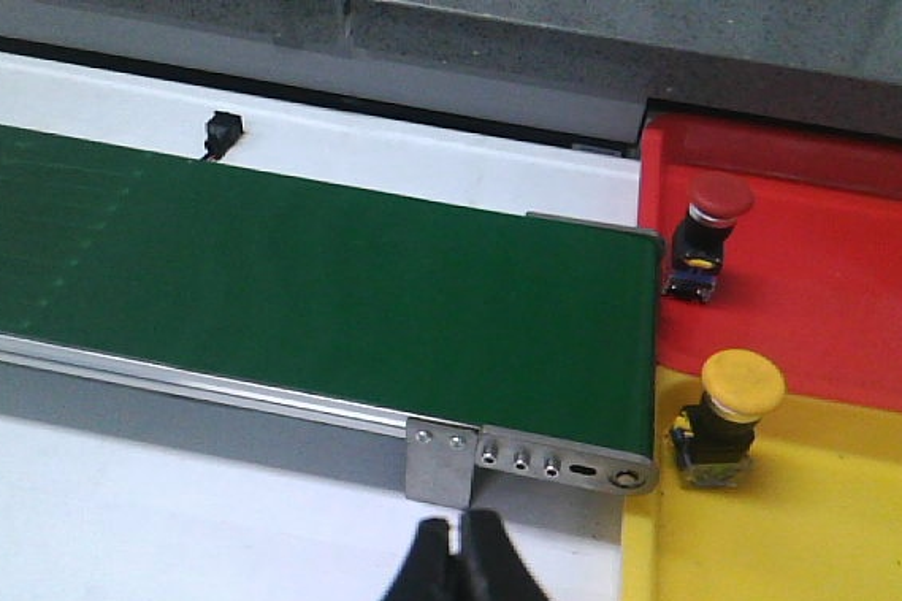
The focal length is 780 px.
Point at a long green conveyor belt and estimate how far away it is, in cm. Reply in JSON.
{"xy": [371, 310], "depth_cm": 39.0}
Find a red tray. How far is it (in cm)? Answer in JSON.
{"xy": [844, 278], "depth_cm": 52.4}
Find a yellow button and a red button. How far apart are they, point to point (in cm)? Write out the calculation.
Yellow button: pixel (745, 384), depth: about 36.1 cm
Red button: pixel (720, 194), depth: about 45.1 cm
Difference in the image plane: about 10.8 cm
Depth difference = 45.1 - 36.1 = 9.0 cm
Total distance = sqrt(difference in the image plane^2 + depth difference^2) = sqrt(10.8^2 + 9.0^2) = 14.1 cm
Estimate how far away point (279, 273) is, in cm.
40.2
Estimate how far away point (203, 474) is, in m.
0.404
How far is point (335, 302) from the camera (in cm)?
39.2
